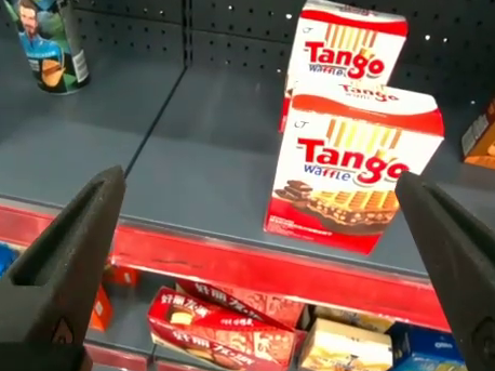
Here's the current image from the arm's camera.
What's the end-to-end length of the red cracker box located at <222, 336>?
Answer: 0.247 metres
